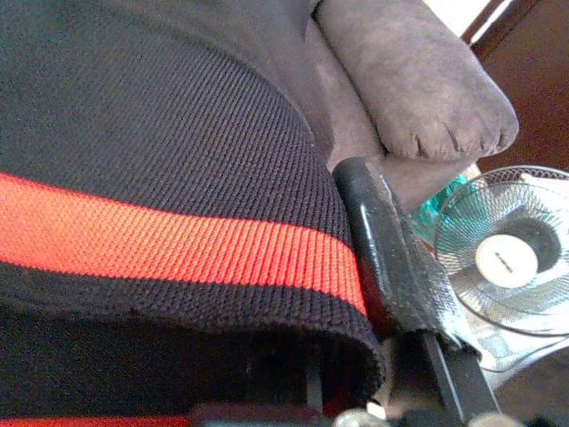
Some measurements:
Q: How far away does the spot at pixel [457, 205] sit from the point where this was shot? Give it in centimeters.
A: Close to 82.9 cm.
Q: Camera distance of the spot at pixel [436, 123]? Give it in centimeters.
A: I'd say 64.1 cm.
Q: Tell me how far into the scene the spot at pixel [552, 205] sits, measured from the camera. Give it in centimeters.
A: 73.8 cm from the camera.
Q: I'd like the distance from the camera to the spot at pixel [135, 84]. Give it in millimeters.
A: Roughly 77 mm from the viewpoint.
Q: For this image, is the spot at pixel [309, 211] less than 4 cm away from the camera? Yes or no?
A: no
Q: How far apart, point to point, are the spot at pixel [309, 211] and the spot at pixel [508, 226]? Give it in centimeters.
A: 84.7 cm
